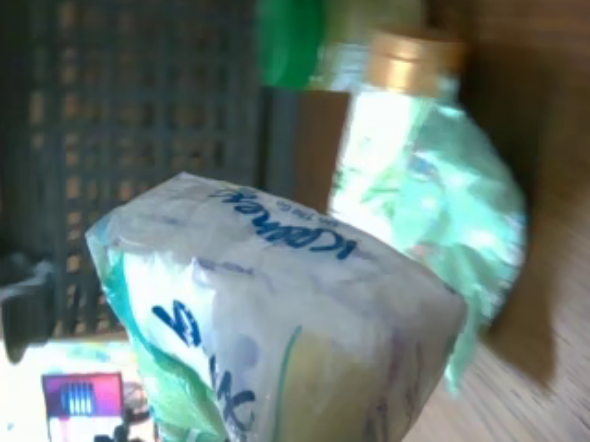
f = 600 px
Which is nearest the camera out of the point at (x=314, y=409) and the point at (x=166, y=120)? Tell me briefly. The point at (x=314, y=409) sits closer.
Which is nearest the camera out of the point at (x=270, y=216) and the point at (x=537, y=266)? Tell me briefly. The point at (x=270, y=216) sits closer.
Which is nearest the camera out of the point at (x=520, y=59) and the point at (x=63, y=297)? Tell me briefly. The point at (x=520, y=59) sits closer.
